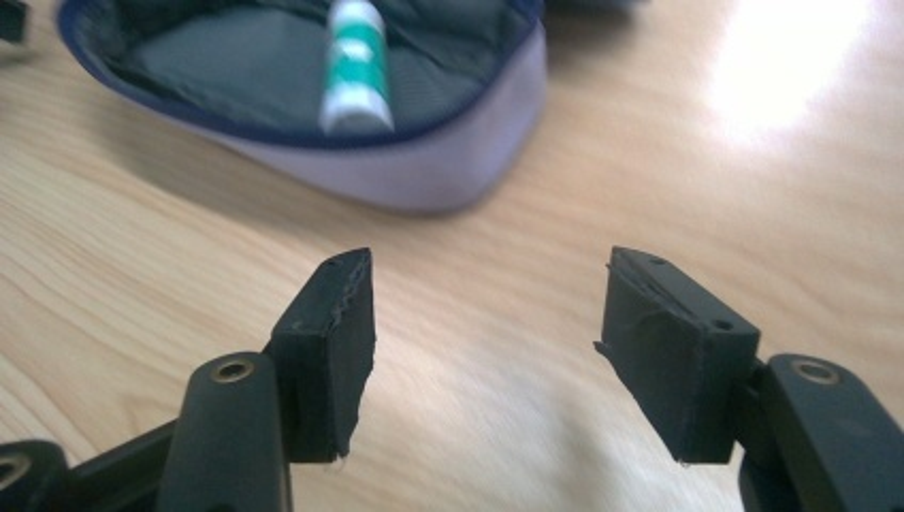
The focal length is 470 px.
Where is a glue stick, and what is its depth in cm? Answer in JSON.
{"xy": [357, 94], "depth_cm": 16.2}
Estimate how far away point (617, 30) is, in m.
0.247
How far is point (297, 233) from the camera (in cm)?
17.2
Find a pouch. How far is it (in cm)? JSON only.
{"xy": [214, 60], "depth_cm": 23.3}
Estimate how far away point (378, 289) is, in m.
0.155
